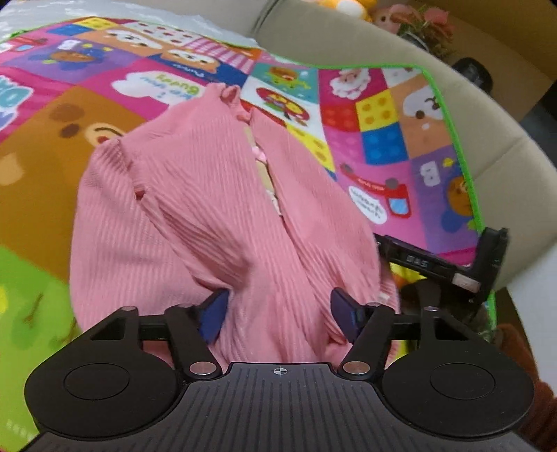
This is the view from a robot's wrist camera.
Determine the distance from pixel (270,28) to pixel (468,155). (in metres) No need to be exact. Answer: approx 1.08 meters
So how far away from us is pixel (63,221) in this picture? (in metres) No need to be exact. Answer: Roughly 0.12 meters.
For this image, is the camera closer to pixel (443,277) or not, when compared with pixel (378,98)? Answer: yes
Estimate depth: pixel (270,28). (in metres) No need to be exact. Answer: Close to 0.96 meters.
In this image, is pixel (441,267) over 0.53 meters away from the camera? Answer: no
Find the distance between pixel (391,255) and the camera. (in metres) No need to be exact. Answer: I'd estimate 0.25 meters.
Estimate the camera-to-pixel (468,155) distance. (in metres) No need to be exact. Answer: Around 0.37 meters.
